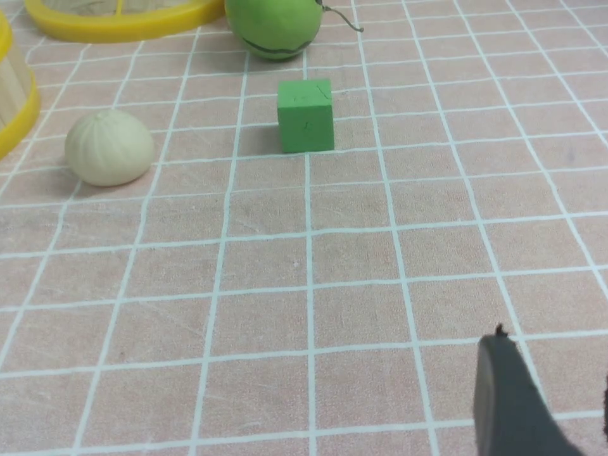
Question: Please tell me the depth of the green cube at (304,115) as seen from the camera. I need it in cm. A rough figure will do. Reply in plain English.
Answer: Relative to the camera, the green cube at (304,115) sits at a depth of 37 centimeters.

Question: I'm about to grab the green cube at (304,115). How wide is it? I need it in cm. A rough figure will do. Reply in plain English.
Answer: The green cube at (304,115) is roughly 4 centimeters across.

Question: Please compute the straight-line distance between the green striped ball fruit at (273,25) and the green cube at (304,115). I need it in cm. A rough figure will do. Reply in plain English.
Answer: Between the green striped ball fruit at (273,25) and the green cube at (304,115), the distance is 12 centimeters.

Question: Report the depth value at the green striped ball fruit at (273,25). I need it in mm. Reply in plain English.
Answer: The depth of the green striped ball fruit at (273,25) is 440 millimeters.

